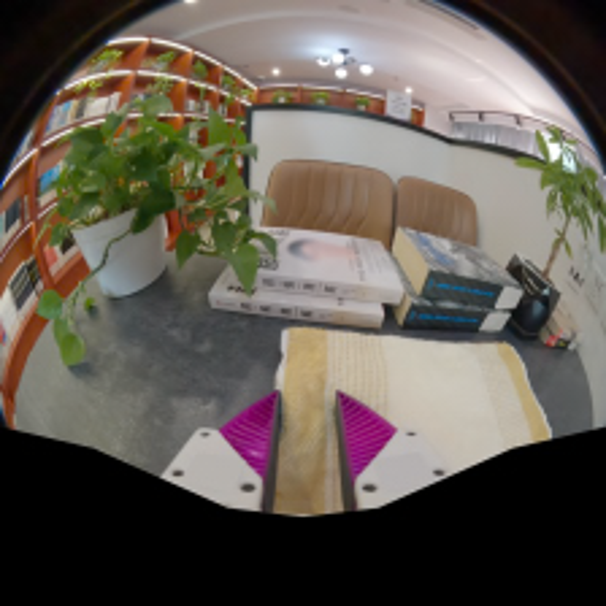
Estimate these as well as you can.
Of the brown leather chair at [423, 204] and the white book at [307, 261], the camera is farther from the brown leather chair.
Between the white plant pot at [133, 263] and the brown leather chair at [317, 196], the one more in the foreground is the white plant pot.
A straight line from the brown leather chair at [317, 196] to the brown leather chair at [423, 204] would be 40.9 cm long.
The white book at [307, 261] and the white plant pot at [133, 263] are 25.4 cm apart.
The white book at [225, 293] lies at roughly 27.9 cm from the camera.
